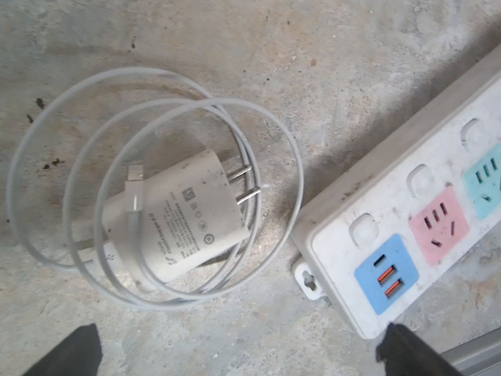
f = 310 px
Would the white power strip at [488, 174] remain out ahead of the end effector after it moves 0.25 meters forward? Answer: no
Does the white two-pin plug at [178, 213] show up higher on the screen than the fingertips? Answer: Yes.
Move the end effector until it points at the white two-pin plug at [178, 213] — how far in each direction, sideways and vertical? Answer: Shift it 0.028 meters left and 0.002 meters up.
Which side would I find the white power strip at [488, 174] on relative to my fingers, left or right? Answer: right
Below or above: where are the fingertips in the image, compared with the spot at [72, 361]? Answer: The fingertips appear above the spot at [72, 361] in the image.
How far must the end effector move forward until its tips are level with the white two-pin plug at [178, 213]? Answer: 0.059 meters forward.
